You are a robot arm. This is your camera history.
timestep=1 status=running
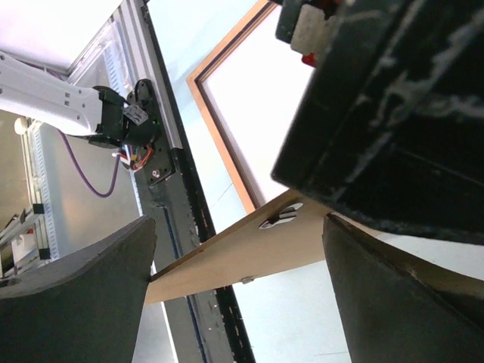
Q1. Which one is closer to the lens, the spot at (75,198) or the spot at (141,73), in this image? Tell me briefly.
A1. The spot at (141,73), it seems.

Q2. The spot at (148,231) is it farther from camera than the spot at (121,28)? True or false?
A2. false

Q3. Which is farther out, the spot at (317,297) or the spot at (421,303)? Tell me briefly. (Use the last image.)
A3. The spot at (317,297) sits farther back.

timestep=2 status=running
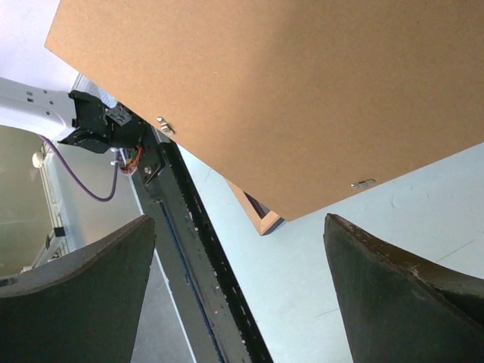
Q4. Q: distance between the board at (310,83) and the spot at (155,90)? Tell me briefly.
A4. Looks like 130 millimeters.

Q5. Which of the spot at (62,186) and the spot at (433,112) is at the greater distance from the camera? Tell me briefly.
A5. It's the spot at (62,186).

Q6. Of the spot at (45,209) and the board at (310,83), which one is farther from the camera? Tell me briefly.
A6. My answer is the spot at (45,209).

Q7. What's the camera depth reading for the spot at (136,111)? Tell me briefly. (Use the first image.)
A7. Roughly 564 millimeters from the viewpoint.

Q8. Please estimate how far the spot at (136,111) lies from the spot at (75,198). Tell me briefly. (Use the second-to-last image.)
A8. ~338 millimeters

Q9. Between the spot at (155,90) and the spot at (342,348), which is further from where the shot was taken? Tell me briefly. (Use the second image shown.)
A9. The spot at (342,348) is further.

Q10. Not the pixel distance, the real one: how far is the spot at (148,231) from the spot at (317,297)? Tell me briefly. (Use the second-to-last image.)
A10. Roughly 329 millimeters in a straight line.

